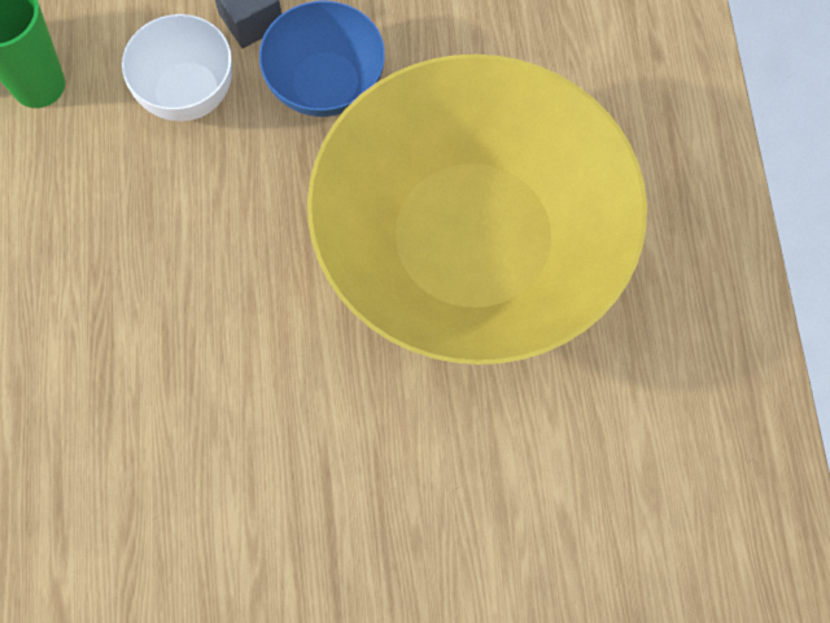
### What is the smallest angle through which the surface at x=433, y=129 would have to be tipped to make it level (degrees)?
43

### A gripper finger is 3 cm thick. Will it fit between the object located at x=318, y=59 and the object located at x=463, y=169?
no

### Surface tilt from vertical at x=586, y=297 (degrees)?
45

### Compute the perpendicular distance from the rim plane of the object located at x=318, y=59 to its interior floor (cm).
4

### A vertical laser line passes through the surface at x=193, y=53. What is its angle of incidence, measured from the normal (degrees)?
52

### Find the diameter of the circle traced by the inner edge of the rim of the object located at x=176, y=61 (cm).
9

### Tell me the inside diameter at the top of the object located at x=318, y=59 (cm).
10

